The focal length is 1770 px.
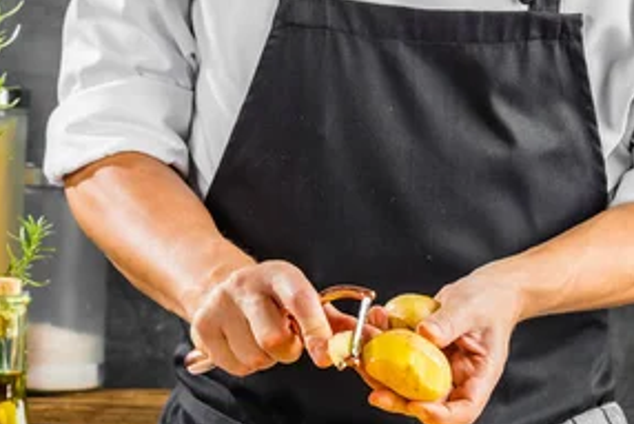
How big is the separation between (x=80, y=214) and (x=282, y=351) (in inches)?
22.4

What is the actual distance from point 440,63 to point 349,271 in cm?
30

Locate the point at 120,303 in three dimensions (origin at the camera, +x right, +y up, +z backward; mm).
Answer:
(-424, -197, -3841)

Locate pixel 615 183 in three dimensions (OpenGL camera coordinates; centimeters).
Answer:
(41, 4, -241)

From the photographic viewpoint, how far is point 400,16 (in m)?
2.32

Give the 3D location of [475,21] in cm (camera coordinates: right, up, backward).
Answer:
(21, 25, -231)

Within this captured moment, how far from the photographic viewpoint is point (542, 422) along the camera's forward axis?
231cm

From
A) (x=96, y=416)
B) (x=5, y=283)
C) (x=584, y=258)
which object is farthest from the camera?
(x=96, y=416)

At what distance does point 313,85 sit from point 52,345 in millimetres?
1374

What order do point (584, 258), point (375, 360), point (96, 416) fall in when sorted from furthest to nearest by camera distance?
1. point (96, 416)
2. point (584, 258)
3. point (375, 360)

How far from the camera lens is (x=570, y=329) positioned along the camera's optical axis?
92.6 inches

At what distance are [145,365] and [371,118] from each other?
1644 mm

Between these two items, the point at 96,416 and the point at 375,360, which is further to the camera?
the point at 96,416

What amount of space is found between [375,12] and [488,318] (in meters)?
0.53

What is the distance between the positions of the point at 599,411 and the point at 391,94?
508mm

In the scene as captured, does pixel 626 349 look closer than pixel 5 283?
No

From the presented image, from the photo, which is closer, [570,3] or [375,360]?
[375,360]

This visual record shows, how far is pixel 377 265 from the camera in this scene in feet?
7.49

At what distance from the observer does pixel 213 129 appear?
2376 mm

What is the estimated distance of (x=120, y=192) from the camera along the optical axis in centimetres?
225

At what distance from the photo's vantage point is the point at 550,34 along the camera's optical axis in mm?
2313

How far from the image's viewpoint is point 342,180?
7.54 ft

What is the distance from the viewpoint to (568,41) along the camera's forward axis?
2.32 metres
